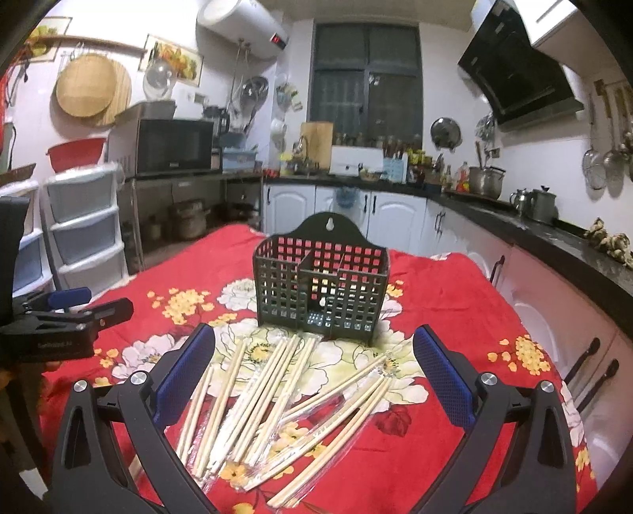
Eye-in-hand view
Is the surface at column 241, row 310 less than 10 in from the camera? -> No
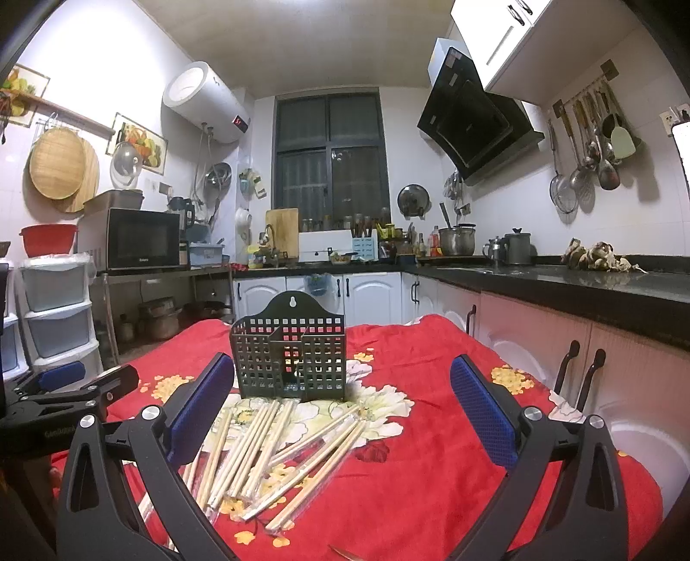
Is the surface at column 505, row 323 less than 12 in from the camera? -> No
